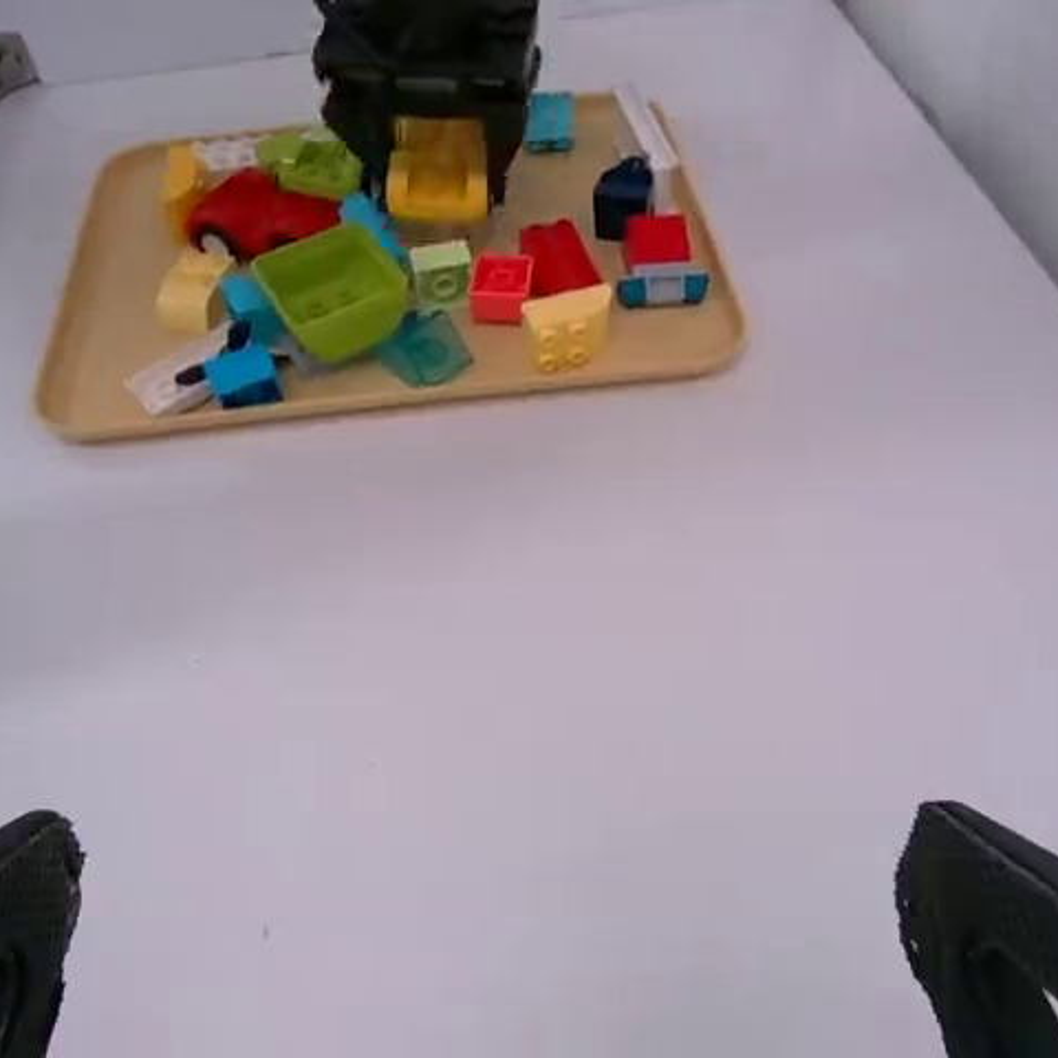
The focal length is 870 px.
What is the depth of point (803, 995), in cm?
28.7
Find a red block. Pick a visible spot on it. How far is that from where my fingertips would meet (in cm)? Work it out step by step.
Where the fingertips would meet: at (496, 856), depth ≈ 9.5 cm
Red block: at (563, 265), depth ≈ 47.0 cm
Ahead = object depth − fingertip depth = 47.0 − 9.5 = 37.5 cm
Right of the fingertips ≈ 3.9 cm
Down from the fingertips ≈ -18.4 cm
Distance = √(ahead² + right² + down²) = √(37.5² + 3.9² + (-18.4)²) = 42.0 cm
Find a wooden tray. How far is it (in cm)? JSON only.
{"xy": [106, 331], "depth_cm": 49.4}
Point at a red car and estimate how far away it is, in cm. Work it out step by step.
Location: (245, 219)
Opposite edges: (188, 237), (298, 193)
Apparent size = √((298 − 188)² + (237 − 193)²) = 118 px
Real size ≈ 7.1 cm
Depth = focal length × real size / apparent size = 870 × 7.1 / 118 = 52.3 cm
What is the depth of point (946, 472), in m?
0.41
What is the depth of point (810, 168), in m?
0.55
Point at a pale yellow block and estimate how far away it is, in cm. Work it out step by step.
Location: (567, 325)
Opposite edges: (565, 294), (582, 365)
Apparent size = √((582 − 565)² + (365 − 294)²) = 73 px
Real size ≈ 3.7 cm
Depth = focal length × real size / apparent size = 870 × 3.7 / 73 = 44.1 cm
